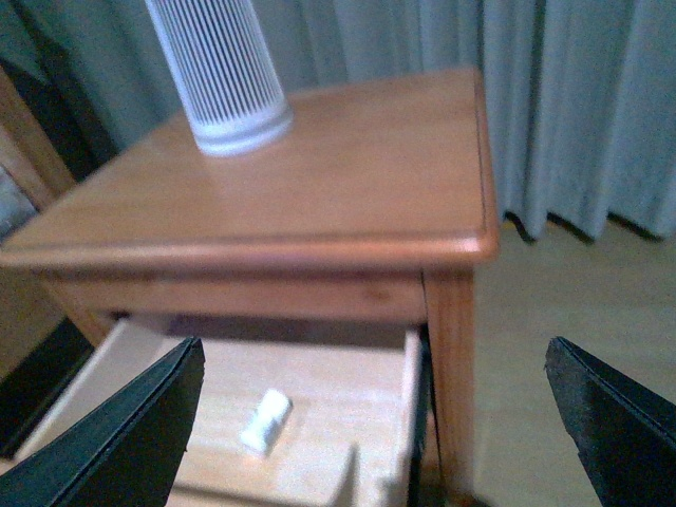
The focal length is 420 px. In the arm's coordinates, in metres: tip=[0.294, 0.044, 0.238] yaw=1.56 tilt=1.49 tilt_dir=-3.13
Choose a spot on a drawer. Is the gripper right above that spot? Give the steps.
Drawer: pixel (341, 453)
Going straight down, the gripper lands: below the picture
Gap right in the picture ≈ -0.073 m
Gap up in the picture ≈ 0.142 m
Picture right, in the arm's axes = (cos(yaw), sin(yaw)) = (cos(1.56), sin(1.56)) = (0.011, 1.000)
Picture up, in the arm's axes = (-sin(yaw), cos(yaw)) = (-1.000, 0.011)
Move = gap right × picture right + gap up × picture up = -0.073 × (0.011, 1.000) + 0.142 × (-1.000, 0.011) = (-0.143, -0.071) m
Target = tip + move = (0.294, 0.044) + (-0.143, -0.071) = (0.151, -0.027) m
Length of the move = √((-0.143)² + (-0.071)²) = 0.160 m
Lined up (within 0.02 m)? 0.160 ≥ 0.02, so no
